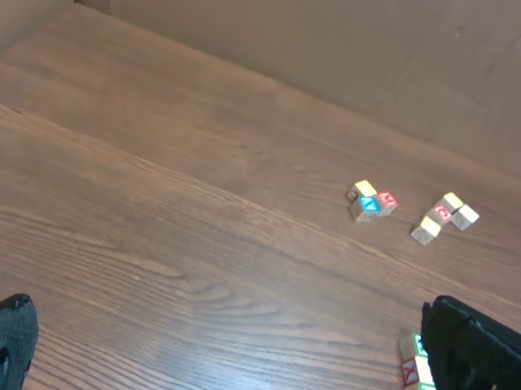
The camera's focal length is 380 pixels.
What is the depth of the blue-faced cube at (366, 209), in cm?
59.0
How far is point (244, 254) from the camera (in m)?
0.53
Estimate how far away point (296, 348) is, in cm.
46.1
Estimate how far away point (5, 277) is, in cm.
42.4
